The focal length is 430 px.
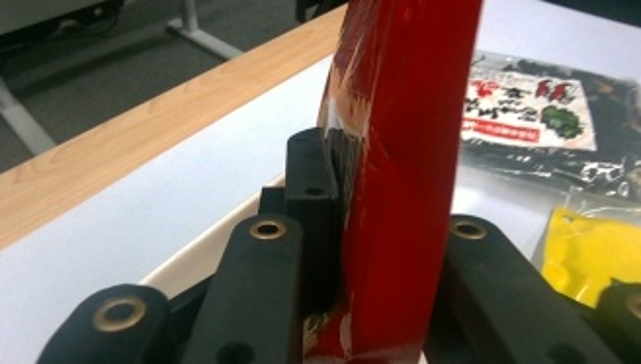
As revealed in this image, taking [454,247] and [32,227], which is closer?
[454,247]

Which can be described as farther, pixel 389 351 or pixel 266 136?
pixel 266 136

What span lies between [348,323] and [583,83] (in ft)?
1.230

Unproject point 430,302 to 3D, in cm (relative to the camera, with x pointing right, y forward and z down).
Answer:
(1.7, 6.5, 1.9)

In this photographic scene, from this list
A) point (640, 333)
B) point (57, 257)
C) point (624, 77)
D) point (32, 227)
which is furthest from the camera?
point (624, 77)

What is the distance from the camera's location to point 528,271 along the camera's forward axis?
0.067 m

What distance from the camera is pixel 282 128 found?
0.346m

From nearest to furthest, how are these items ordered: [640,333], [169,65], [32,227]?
[640,333]
[32,227]
[169,65]

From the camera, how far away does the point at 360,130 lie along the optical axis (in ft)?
0.227

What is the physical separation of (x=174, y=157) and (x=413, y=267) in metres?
0.283

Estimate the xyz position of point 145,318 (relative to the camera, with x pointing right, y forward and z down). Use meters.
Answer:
(-0.025, 0.060, 0.019)

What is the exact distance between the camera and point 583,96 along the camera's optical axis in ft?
1.111

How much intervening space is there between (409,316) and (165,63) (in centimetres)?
181.6

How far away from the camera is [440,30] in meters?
0.053

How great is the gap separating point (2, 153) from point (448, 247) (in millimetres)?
1564

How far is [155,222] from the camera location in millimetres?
271

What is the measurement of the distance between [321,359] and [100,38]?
2.108 meters

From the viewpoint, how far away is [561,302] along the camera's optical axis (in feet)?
0.197

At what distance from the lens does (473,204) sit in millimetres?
293

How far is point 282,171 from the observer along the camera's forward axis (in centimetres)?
30.8

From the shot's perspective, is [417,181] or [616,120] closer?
[417,181]

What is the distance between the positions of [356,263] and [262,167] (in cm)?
25.1

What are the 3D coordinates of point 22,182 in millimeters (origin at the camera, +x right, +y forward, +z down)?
(-227, 318, 1)
